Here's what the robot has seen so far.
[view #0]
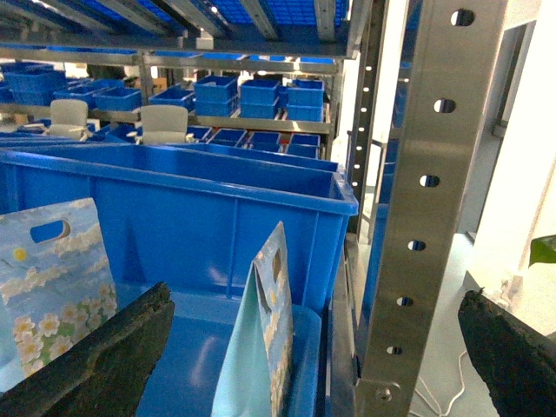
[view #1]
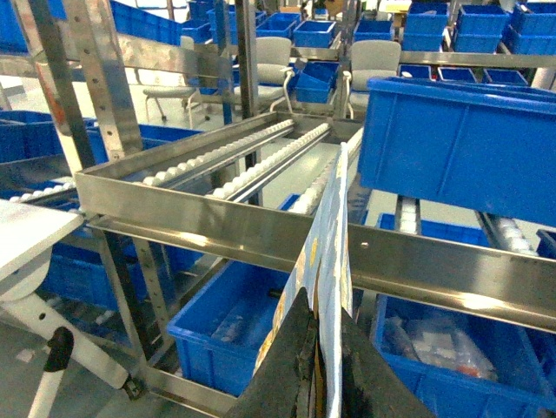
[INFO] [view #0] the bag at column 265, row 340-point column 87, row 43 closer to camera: bag at column 265, row 340
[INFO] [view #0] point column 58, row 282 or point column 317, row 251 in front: point column 58, row 282
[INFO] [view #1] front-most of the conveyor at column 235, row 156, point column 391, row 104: point column 391, row 104
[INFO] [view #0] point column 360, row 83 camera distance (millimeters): 811
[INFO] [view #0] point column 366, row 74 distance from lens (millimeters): 800
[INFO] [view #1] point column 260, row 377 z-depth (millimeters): 66
